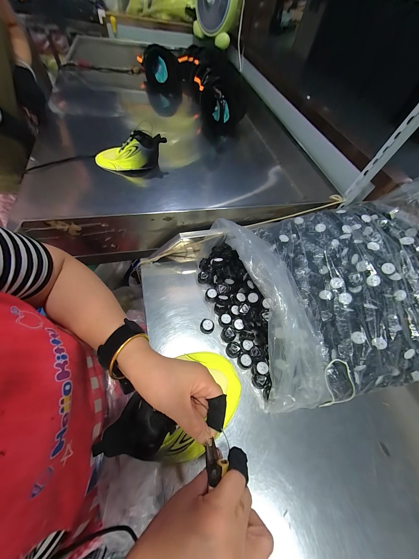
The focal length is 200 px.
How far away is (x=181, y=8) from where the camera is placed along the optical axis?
3.032ft

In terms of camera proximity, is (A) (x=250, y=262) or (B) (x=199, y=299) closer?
(A) (x=250, y=262)

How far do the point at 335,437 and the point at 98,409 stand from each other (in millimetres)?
375

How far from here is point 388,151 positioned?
0.38 m

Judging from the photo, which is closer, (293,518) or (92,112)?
(293,518)

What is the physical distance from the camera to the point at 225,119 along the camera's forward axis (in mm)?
799

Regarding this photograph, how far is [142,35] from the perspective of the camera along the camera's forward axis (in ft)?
2.86

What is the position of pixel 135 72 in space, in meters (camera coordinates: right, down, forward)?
(-0.365, -1.026, 0.984)

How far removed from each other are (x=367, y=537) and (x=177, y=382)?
35.9 centimetres

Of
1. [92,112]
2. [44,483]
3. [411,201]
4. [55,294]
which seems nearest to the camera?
[44,483]

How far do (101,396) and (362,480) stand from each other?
1.358 ft

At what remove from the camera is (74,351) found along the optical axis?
241mm

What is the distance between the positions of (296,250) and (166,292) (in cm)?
28.4

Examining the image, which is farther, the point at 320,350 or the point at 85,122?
the point at 85,122

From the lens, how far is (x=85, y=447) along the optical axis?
9.42 inches

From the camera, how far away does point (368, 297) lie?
0.35 metres

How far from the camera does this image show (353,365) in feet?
1.06

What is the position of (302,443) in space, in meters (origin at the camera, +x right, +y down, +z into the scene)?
(0.151, 0.267, 0.324)

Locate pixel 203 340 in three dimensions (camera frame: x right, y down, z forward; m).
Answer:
(-0.013, 0.120, 0.389)

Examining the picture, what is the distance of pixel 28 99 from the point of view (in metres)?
0.69

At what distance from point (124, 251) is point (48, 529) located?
1.332 ft

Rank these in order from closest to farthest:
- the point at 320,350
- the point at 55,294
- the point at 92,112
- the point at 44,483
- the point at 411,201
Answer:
the point at 44,483, the point at 55,294, the point at 320,350, the point at 411,201, the point at 92,112

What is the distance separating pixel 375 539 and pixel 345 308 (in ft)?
1.05
